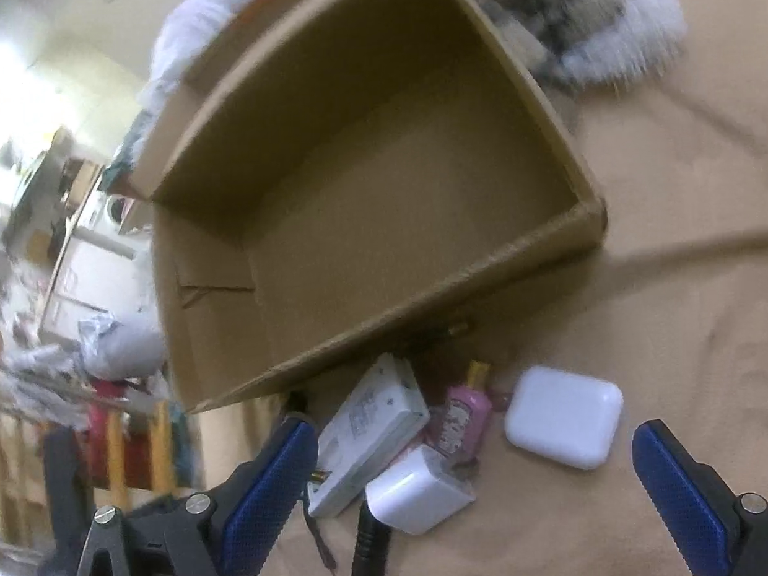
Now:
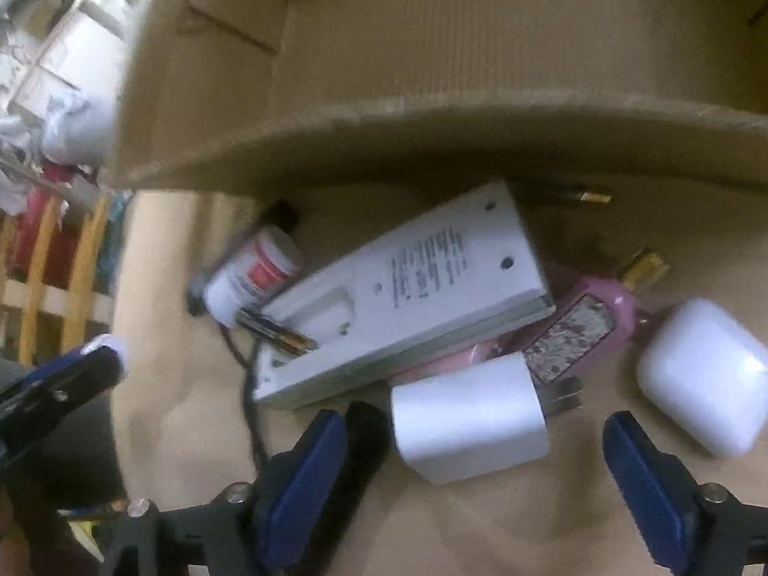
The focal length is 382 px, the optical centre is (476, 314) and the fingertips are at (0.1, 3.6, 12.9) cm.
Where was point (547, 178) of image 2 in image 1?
[428, 328]
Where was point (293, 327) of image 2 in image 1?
[319, 467]
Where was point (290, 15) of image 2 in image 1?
[250, 258]
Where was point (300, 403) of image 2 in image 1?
[336, 511]
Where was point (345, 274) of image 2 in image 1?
[335, 428]
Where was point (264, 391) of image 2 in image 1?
[312, 507]
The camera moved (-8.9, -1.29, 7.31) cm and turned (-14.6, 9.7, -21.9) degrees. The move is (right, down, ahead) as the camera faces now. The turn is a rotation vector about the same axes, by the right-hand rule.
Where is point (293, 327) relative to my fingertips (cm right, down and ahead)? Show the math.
In image 1: (319, 467)
Lens distortion: too large to triangulate
Estimated depth: about 14.2 cm
Right of the camera: about -7.4 cm
Down from the camera: about 0.5 cm
Offset = (right, down, depth) - fingertips = (-7.4, 0.5, 14.2) - (0.1, 3.6, 12.9) = (-7.5, -3.1, 1.3) cm
Would closing now pinch that exact spot? no
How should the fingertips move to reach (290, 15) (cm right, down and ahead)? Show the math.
In image 1: (250, 258)
Lens distortion: too large to triangulate
Estimated depth: about 16.6 cm
Right of the camera: about -11.9 cm
Down from the camera: about -19.2 cm
Offset = (right, down, depth) - fingertips = (-11.9, -19.2, 16.6) - (0.1, 3.6, 12.9) = (-12.0, -22.8, 3.7) cm
Would closing now pinch that exact spot? no
